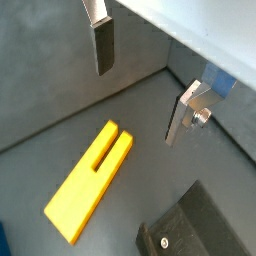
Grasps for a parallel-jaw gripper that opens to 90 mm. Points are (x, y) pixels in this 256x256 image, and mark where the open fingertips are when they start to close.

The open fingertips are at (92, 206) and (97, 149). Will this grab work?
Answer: No

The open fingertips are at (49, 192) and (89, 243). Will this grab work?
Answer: No

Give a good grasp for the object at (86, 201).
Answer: [[78, 160], [113, 192]]

